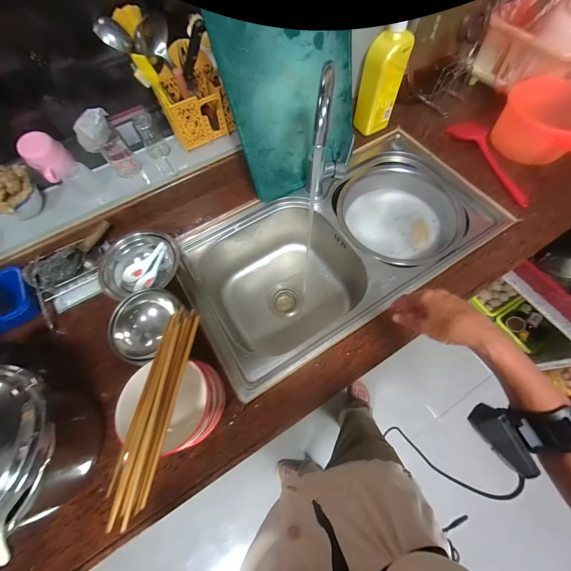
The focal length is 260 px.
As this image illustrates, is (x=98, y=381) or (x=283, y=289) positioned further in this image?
(x=283, y=289)

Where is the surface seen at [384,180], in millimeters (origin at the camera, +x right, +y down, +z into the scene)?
(297, -314, 781)

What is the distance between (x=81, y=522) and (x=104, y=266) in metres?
0.463

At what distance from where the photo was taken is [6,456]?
0.327 m

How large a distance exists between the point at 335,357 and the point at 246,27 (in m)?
0.621

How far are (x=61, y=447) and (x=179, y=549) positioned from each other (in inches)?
36.56

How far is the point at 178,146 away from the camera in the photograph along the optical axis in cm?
65.8

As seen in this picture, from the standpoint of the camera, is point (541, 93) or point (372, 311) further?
point (541, 93)

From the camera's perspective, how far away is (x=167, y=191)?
0.651 m

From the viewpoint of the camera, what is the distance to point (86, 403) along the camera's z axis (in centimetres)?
56.2

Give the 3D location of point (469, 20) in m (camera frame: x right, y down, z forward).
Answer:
(0.465, -0.670, 0.659)

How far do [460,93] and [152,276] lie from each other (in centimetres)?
106.0

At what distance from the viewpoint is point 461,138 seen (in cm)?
74.8

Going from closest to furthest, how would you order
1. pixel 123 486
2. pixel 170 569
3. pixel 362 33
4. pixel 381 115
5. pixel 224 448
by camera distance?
pixel 123 486, pixel 224 448, pixel 362 33, pixel 381 115, pixel 170 569

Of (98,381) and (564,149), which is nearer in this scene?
(98,381)

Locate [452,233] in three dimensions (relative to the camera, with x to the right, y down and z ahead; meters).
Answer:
(0.432, -0.135, 0.673)

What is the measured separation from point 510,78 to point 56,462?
1496 millimetres

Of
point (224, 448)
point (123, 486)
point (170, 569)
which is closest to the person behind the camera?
point (123, 486)

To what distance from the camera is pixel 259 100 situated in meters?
0.537

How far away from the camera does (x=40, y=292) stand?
1.791ft

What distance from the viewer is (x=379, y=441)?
536 millimetres

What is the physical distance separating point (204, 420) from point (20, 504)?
23.0 cm

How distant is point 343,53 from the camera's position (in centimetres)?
56.0
